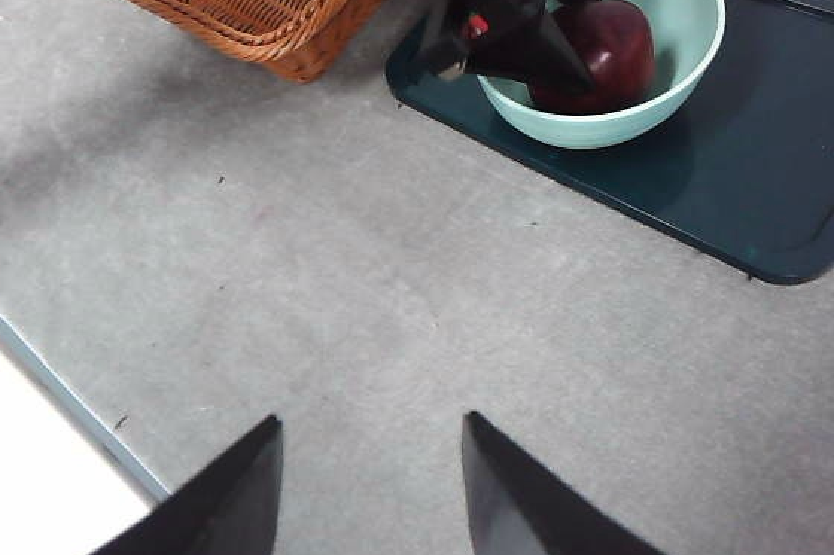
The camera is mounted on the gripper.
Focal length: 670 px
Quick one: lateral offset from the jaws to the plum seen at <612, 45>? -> Right: 114 mm.
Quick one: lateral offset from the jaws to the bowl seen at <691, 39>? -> Right: 160 mm.
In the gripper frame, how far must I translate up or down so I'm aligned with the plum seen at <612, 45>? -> Up: 58 mm.
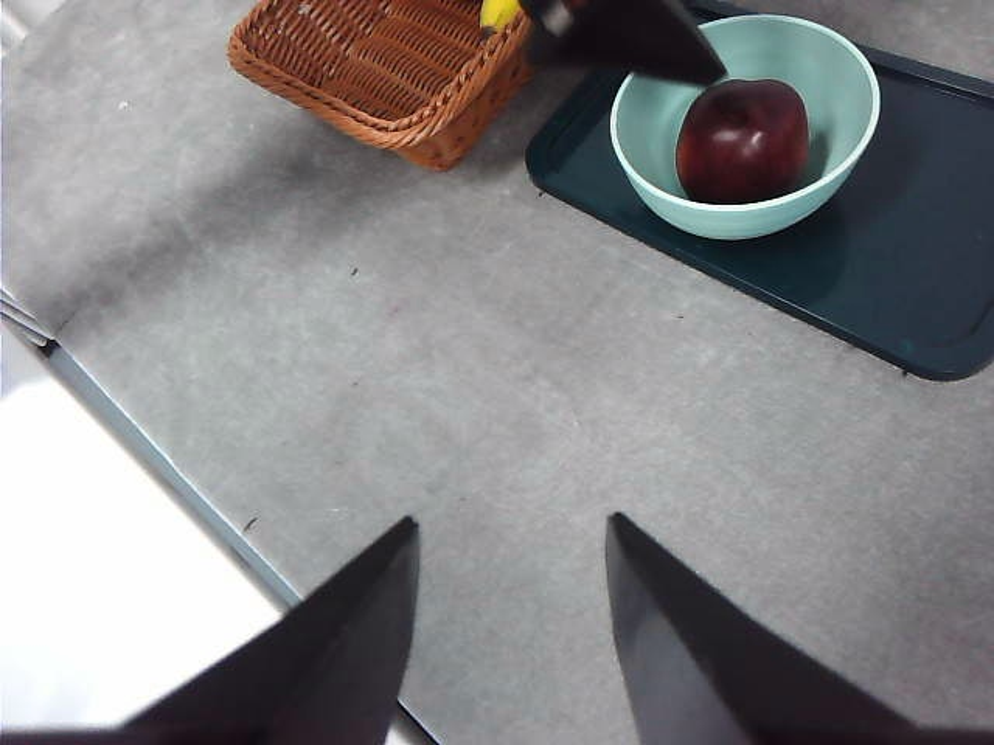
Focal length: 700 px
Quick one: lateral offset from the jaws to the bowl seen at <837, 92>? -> Right: 158 mm.
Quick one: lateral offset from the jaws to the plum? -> Right: 106 mm.
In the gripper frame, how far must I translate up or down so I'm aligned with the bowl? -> Up: 75 mm.
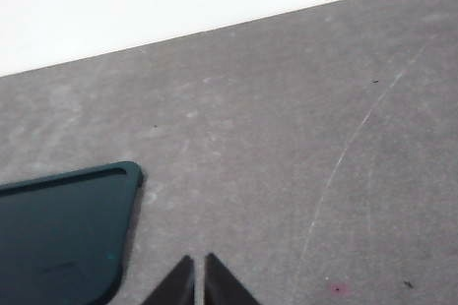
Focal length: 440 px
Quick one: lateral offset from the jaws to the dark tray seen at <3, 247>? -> Left: 151 mm.
